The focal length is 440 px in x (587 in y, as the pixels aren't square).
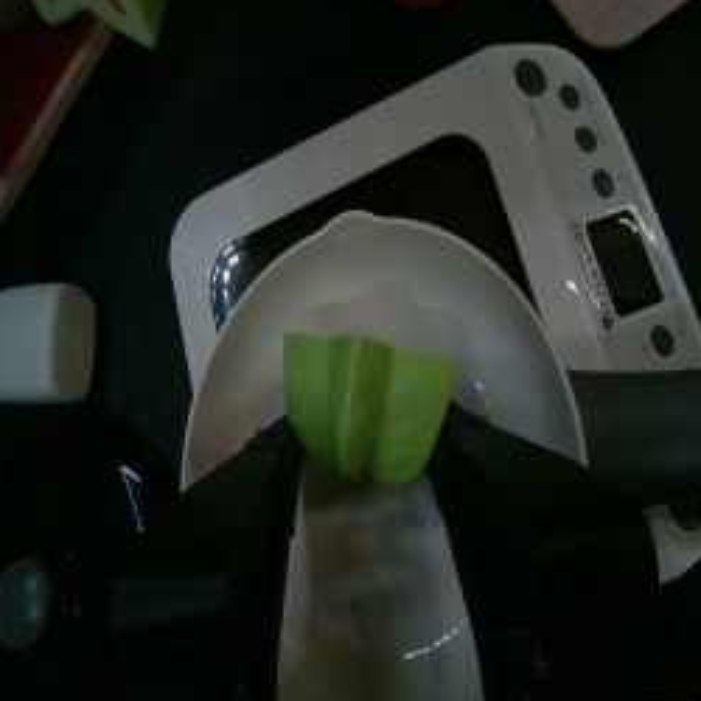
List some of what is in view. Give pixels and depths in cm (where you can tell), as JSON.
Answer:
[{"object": "white bowl", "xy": [357, 298]}, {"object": "white kitchen scale", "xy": [584, 186], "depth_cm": 15.8}]

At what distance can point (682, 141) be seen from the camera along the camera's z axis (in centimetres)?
17.3

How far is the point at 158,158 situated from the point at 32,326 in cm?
7.9

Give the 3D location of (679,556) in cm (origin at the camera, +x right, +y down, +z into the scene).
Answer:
(10.7, 5.0, 14.1)

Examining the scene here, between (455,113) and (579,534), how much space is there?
12.6 cm

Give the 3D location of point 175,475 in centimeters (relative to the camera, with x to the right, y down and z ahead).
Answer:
(-7.6, 4.0, 18.9)

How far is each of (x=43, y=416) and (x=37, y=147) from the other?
3.95 inches

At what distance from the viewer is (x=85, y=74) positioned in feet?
0.717

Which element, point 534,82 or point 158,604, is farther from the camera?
point 534,82

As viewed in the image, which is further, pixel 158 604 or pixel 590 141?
pixel 590 141

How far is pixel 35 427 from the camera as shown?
201mm

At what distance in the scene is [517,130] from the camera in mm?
159

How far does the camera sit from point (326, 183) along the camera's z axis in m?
0.166

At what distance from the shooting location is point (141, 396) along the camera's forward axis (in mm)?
196

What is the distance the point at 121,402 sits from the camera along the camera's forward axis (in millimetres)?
197

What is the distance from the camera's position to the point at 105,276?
20.6 centimetres

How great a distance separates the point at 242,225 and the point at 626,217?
0.465 ft

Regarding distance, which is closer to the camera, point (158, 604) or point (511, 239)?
point (158, 604)
